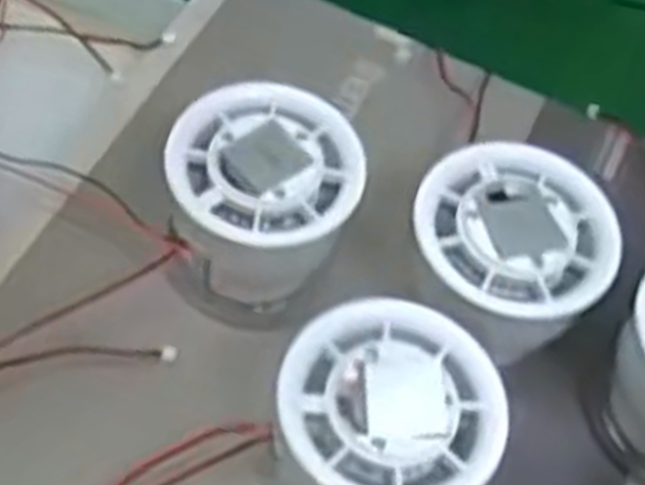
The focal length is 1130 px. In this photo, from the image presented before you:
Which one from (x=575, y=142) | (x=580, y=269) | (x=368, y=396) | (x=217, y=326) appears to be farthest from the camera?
(x=575, y=142)

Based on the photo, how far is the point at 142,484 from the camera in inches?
12.56

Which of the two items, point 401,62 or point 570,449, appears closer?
point 570,449

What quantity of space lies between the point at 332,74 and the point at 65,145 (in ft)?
0.337

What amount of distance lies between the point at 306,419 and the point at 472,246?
0.070 metres

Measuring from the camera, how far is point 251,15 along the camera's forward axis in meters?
0.432

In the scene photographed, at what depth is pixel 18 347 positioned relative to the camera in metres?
0.329

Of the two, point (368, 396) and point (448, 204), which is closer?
point (368, 396)

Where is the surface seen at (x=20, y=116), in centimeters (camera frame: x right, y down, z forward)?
(-10.7, -4.5, 39.3)

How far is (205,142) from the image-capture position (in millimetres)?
331

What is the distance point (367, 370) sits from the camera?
29.5 cm

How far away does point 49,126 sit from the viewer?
39.6 cm

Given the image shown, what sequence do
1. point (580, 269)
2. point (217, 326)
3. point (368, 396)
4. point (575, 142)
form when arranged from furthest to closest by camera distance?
1. point (575, 142)
2. point (217, 326)
3. point (580, 269)
4. point (368, 396)

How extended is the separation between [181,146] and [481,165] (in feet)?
0.294

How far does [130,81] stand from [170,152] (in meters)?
0.086

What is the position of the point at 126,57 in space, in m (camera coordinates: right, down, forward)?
(-0.072, -0.068, 0.405)

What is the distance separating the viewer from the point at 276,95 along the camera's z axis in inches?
13.51

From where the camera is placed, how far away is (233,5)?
433 millimetres

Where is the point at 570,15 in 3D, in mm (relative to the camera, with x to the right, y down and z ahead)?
(108, -99, 495)

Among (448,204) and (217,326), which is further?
(217,326)

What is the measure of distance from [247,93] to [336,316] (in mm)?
80

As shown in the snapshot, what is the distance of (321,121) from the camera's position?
341 mm

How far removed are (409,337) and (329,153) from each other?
2.55 inches
